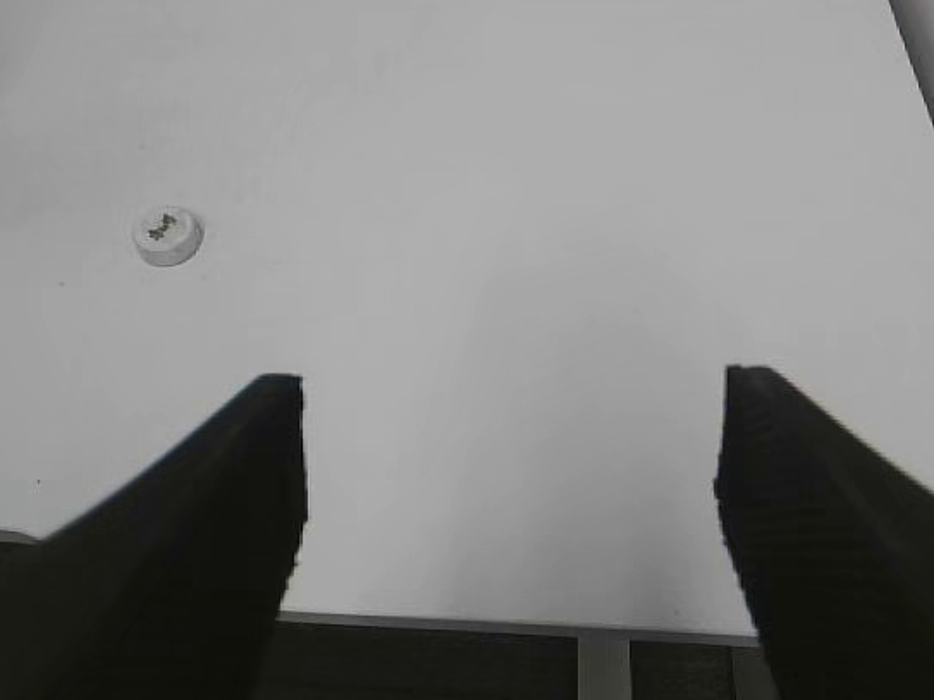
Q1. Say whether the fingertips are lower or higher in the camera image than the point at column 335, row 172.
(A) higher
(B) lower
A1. (B) lower

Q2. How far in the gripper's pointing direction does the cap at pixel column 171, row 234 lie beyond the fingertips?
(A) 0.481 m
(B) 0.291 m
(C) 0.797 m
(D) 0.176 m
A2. (B) 0.291 m

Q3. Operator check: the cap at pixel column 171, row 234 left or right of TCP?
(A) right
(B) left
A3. (B) left

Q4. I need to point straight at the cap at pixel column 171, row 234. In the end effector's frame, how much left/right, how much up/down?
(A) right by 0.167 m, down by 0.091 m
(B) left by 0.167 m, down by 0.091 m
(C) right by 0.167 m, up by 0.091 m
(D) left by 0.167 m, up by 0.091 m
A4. (B) left by 0.167 m, down by 0.091 m

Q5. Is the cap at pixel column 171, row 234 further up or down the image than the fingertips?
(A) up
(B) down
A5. (A) up

